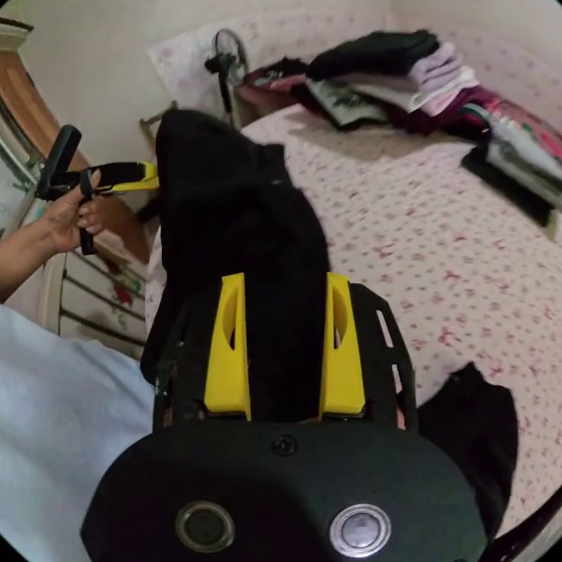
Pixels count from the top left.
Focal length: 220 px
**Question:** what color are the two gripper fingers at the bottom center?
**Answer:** yellow

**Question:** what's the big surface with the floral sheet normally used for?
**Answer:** sleeping

**Question:** please estimate depth for the spot at <327, 163>
Answer in a sentence.
**Answer:** The image puts the spot at <327, 163> at a depth of 445 mm.

**Question:** Depth ordering question: the spot at <233, 86> in front of the spot @ <412, 224> relative to the camera?
**Answer:** No.

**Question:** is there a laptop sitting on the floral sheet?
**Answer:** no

